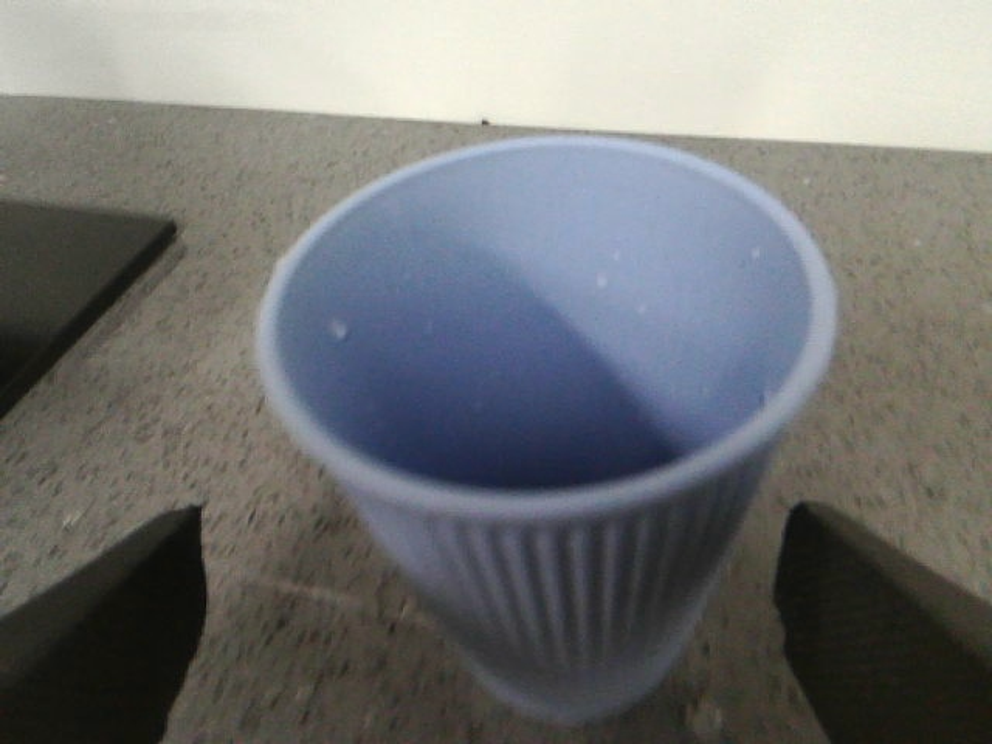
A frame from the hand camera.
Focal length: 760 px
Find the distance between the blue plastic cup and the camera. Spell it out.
one hundred sixty-nine millimetres

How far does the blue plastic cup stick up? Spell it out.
one hundred seven millimetres

